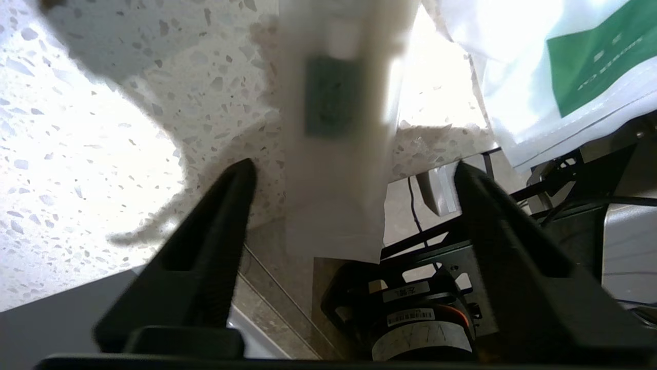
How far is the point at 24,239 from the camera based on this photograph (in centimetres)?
15.1

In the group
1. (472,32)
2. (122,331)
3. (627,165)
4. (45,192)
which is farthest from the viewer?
(627,165)

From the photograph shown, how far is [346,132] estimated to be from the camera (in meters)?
0.12

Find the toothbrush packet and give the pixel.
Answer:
(333, 153)

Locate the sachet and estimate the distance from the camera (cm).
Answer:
(564, 67), 9.0 cm

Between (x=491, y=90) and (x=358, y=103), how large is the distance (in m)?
0.04

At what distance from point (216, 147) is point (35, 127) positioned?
6.4 cm

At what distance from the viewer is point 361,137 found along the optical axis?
0.12 metres

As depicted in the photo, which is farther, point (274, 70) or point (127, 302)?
point (274, 70)

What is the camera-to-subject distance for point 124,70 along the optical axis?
0.343ft

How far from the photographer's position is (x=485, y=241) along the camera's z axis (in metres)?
0.10

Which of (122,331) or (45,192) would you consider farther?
(45,192)

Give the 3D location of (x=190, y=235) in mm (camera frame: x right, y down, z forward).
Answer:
(-36, 12, 86)

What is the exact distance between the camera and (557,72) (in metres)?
0.09

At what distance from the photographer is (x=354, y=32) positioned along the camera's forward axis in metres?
0.10

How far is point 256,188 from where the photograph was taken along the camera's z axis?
0.13 meters

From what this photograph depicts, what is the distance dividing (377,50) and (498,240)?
0.06 meters

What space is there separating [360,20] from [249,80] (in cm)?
3.8

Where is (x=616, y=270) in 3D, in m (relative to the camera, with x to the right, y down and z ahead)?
(0.227, 0.065, 0.263)
